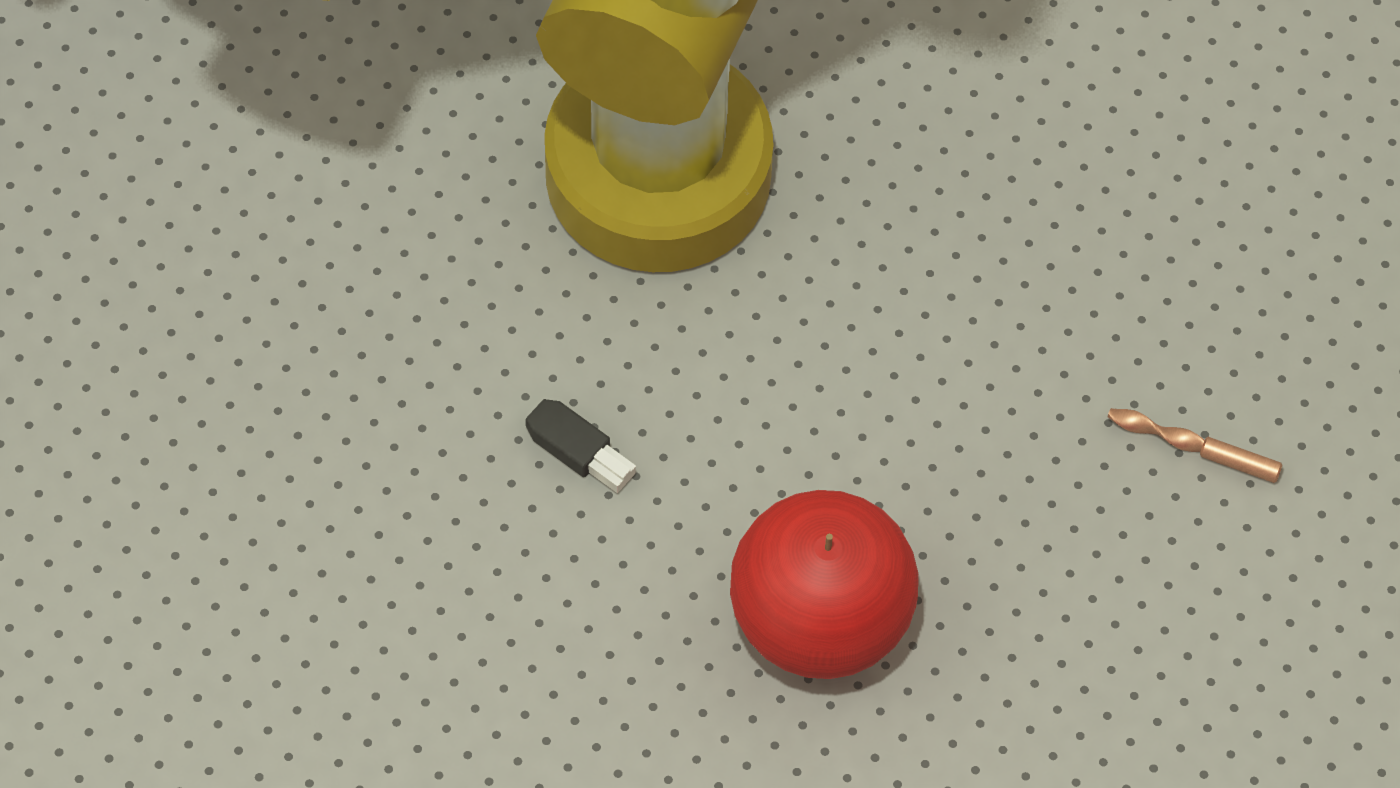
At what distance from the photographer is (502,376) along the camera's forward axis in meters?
1.66

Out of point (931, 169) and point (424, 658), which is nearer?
point (424, 658)

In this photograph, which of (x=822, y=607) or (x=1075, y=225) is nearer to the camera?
(x=822, y=607)

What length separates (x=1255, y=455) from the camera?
64.69 inches

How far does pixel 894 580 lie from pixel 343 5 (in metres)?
0.37

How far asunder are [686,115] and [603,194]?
3.93 inches

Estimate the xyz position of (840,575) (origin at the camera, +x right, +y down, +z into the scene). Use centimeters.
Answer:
(5.3, 6.8, 155.4)

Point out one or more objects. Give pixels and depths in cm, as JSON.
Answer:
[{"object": "plug", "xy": [578, 444], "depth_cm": 163.6}]

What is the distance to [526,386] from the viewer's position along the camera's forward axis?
1.66 m

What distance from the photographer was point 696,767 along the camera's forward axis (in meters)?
1.59

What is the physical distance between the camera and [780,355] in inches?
65.70

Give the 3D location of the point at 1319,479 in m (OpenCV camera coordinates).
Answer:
(0.247, 0.034, 1.648)

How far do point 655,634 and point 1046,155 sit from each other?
0.27 metres

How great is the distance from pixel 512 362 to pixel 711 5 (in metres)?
0.20

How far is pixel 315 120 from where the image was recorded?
171.4 cm

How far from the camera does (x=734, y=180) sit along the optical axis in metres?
1.67

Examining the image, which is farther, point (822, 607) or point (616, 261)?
point (616, 261)

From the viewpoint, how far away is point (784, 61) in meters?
1.73
